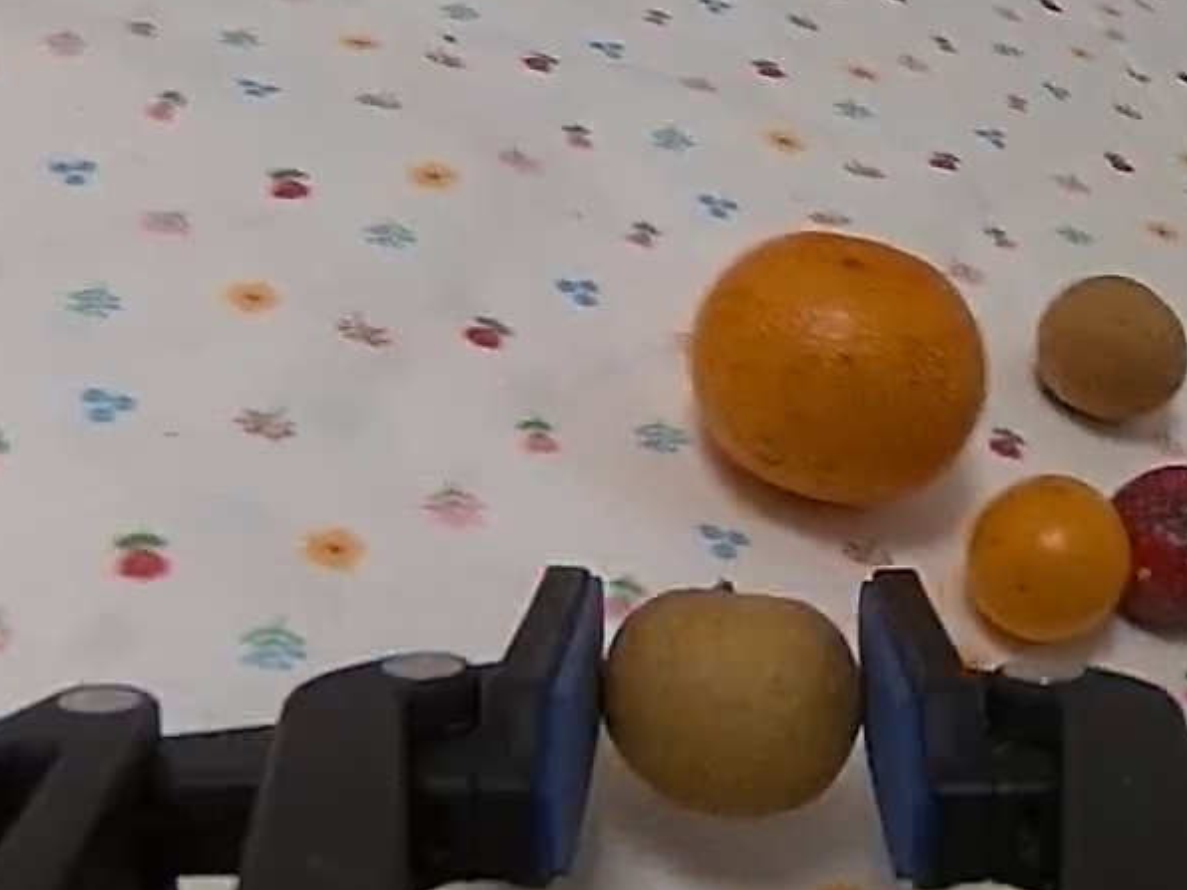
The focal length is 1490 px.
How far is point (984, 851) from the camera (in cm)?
10.3
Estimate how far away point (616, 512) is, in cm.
20.8
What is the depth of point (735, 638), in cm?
13.9
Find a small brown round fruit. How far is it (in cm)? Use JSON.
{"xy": [735, 699], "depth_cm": 13.5}
